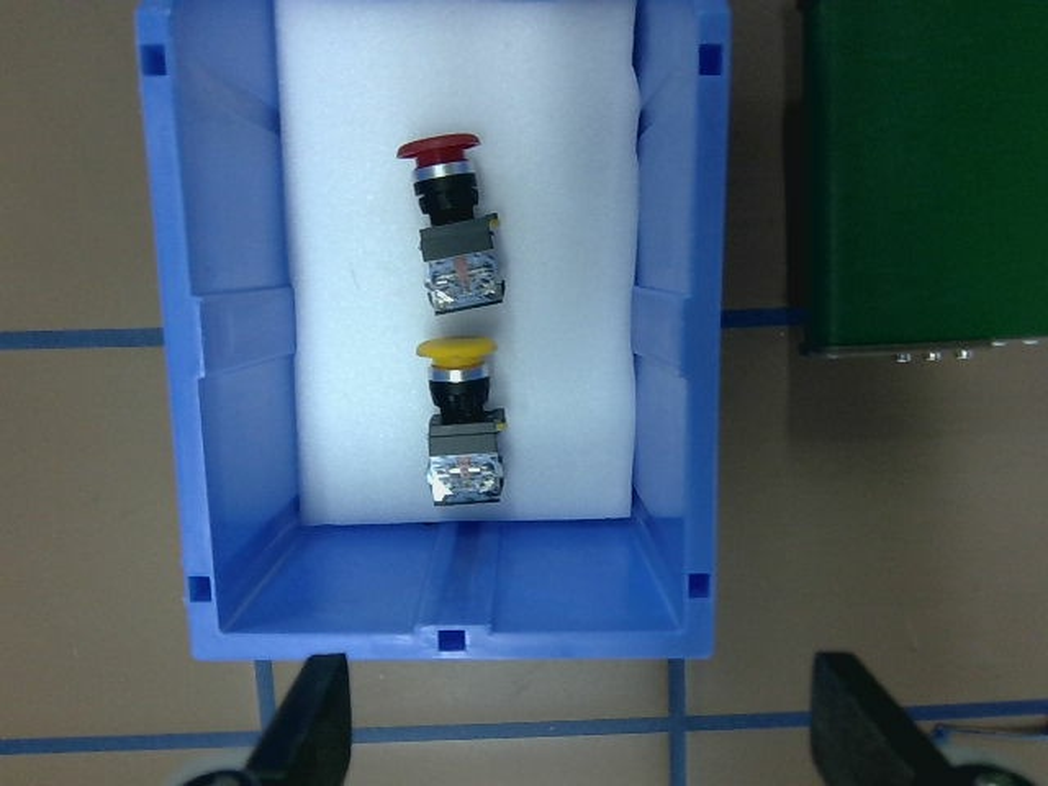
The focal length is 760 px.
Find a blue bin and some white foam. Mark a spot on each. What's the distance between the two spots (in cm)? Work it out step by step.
Blue bin: at (279, 588), depth ~ 33.3 cm
White foam: at (533, 77), depth ~ 36.3 cm
Offset in the image plane ~ 26.2 cm
Depth offset = 36.3 - 33.3 = 3.0 cm
Distance = sqrt(offset in the image plane**2 + depth offset**2) = sqrt(26.2**2 + 3.0**2) = 26.4 cm
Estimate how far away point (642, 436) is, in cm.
37.1
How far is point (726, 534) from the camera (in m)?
0.43
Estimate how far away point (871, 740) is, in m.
0.12
